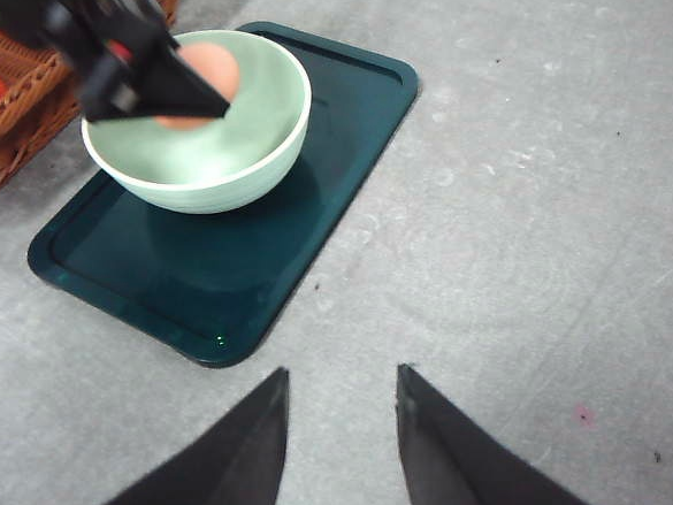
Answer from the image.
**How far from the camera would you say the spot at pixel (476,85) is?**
39.4 cm

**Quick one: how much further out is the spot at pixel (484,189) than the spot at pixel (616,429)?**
8.2 cm

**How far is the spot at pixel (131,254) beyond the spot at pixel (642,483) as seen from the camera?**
7.7 cm

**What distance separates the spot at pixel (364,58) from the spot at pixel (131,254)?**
22.6 cm

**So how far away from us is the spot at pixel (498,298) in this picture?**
30.1 cm

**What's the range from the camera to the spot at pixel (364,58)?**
40.4 cm

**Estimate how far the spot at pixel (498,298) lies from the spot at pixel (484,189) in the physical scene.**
8.0 cm

